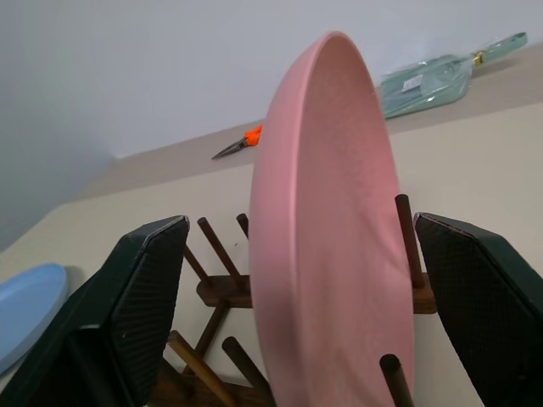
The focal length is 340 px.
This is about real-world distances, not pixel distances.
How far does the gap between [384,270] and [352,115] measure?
96 millimetres

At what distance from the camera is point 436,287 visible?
0.296 ft

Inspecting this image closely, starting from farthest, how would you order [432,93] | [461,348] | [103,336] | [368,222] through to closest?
[432,93], [368,222], [461,348], [103,336]

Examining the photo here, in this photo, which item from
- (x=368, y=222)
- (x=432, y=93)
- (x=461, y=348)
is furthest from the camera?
(x=432, y=93)

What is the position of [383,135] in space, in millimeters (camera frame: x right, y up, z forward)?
(80, 47, 232)

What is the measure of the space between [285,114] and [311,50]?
4.0 centimetres

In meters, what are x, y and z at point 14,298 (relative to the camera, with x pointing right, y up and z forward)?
(-0.346, -0.131, 0.451)

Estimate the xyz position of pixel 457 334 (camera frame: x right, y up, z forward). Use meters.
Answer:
(0.045, -0.031, 0.079)

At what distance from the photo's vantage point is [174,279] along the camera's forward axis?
8.5 cm

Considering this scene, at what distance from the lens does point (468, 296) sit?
0.244ft

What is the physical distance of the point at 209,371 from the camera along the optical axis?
185 mm

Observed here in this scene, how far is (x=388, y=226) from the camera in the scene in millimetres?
210

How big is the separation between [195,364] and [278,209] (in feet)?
0.442

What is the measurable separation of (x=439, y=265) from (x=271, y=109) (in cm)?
6.5

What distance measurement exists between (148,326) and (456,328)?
2.79 inches

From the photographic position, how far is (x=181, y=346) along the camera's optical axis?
17.0 centimetres

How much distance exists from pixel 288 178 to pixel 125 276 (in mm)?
42

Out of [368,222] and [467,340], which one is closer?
[467,340]

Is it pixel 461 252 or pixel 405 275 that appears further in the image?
pixel 405 275

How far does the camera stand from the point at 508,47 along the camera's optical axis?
44.7cm

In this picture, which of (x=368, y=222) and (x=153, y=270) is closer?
(x=153, y=270)

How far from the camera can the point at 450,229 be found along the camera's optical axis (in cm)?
8.2

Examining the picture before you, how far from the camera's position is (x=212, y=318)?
0.273 metres
